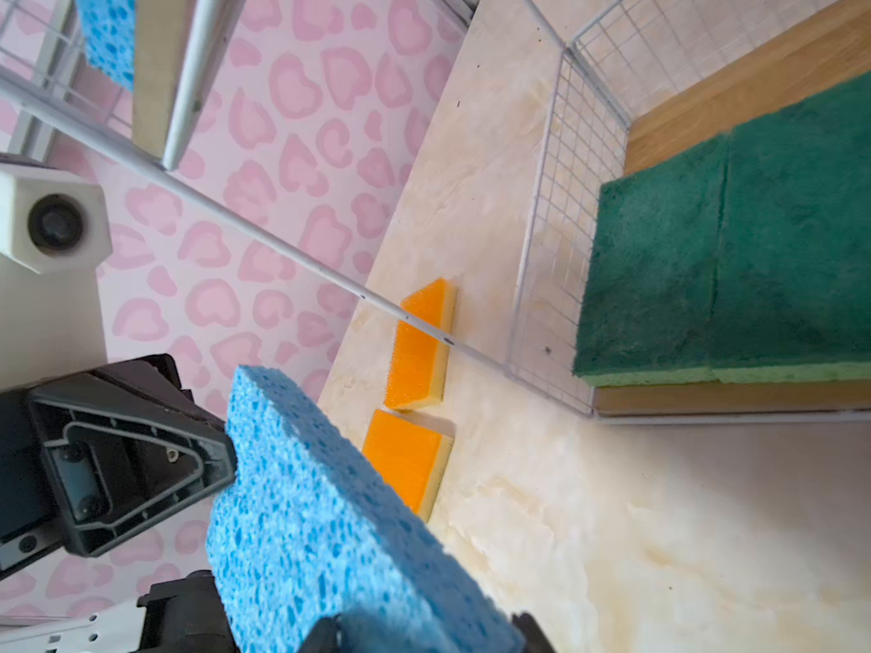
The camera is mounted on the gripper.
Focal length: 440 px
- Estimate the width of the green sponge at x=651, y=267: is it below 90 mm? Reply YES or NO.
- YES
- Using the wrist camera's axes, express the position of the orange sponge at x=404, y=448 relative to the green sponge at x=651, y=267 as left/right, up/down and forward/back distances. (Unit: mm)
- left: 133 mm, then down: 108 mm, then forward: 164 mm
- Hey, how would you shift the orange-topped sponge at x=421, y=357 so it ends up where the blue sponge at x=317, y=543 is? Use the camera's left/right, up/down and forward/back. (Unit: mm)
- left: 26 mm, then down: 63 mm, then back: 306 mm
